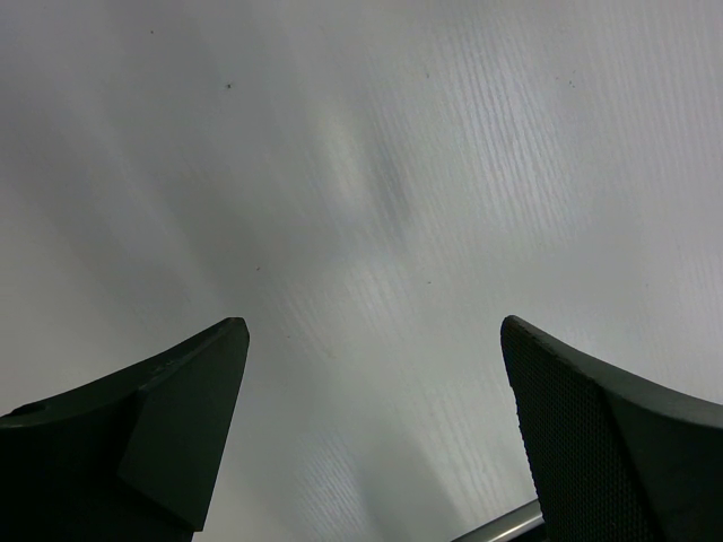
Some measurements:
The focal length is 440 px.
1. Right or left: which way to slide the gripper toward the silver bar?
right
